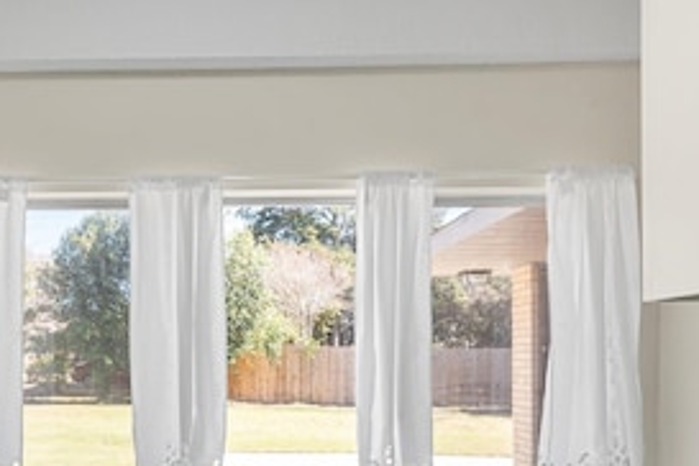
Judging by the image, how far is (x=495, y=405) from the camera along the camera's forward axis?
2.56 metres

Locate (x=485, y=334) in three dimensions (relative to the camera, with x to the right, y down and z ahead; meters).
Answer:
(0.38, 0.30, 2.58)

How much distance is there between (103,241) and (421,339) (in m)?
0.96

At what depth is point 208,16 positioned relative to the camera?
93.3 inches

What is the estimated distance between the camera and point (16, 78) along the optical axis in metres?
2.39

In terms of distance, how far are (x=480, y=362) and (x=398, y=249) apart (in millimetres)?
449

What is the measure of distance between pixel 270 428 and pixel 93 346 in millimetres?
581

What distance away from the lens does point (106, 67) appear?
236 cm

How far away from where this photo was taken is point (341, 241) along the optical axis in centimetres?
257

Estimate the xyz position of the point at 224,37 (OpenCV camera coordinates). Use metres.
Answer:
(-0.35, -0.52, 2.37)

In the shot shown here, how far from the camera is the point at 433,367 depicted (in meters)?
2.55

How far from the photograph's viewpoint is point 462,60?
8.19ft

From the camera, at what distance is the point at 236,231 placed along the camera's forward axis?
8.31 ft

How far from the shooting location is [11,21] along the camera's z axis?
230 cm

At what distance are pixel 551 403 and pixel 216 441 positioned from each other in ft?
3.00

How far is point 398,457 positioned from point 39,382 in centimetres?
107

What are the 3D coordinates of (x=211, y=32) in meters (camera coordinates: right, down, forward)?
(-0.38, -0.54, 2.37)

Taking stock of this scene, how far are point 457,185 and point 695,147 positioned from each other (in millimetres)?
901
